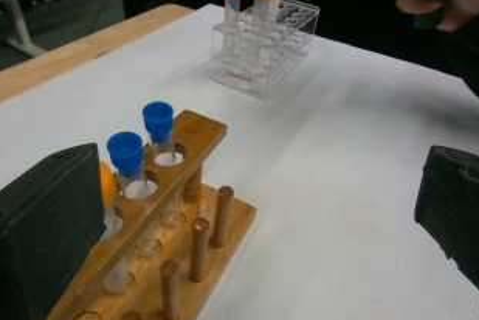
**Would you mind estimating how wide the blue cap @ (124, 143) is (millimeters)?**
approximately 15 mm

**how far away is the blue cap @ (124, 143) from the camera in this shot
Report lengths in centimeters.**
approximately 16.0 cm

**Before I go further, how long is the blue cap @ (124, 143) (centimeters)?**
approximately 2.2 cm

